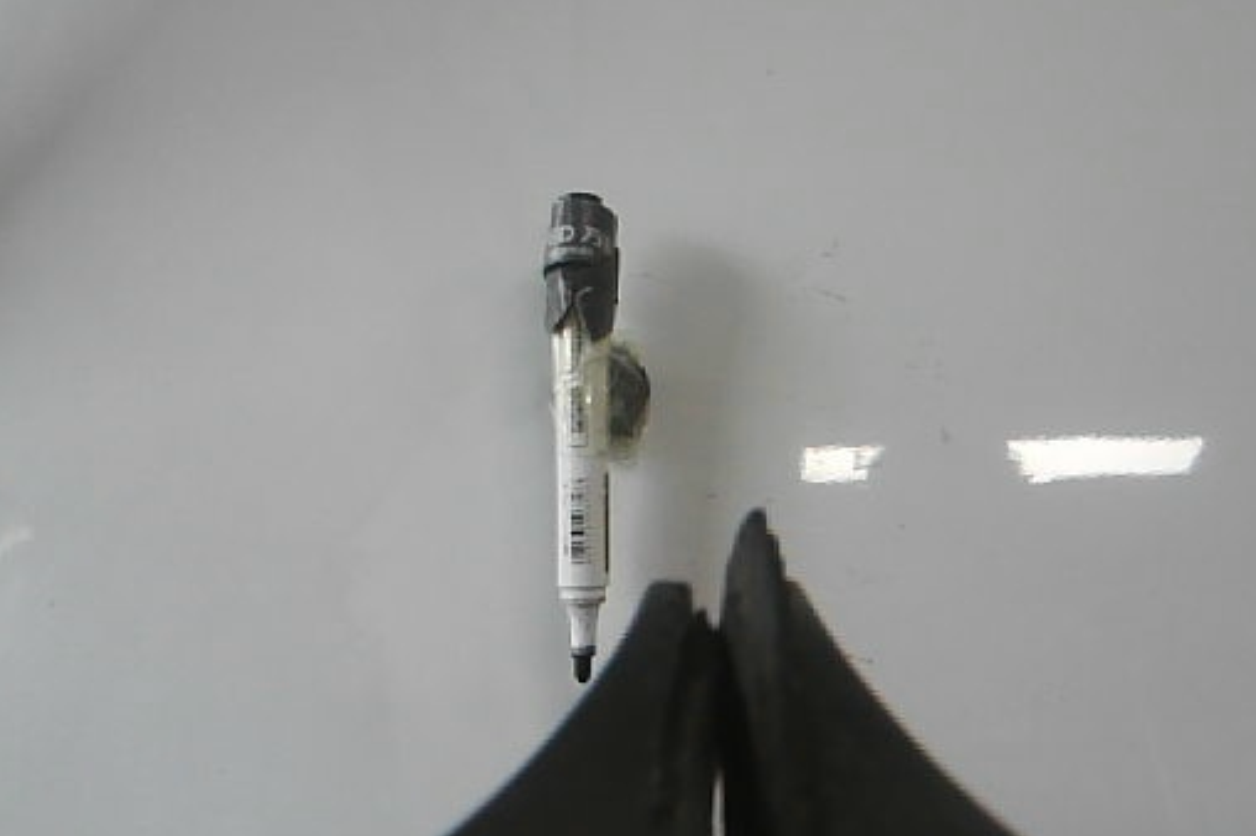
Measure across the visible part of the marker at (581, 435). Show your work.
Real size ≈ 14.0 cm
Endpoints: (581, 194), (581, 681)
Apparent size = 681 - 194 = 487 px
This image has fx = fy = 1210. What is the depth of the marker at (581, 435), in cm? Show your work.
Depth = focal length · real size / apparent size = 1210 · 14.0 / 487 = 34.8 cm
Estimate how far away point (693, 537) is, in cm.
36.4
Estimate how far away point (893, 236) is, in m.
0.377
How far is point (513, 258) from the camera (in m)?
0.377
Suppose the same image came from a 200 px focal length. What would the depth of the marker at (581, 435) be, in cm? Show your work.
Depth = focal length · real size / apparent size = 200 · 14.0 / 487 = 5.7 cm
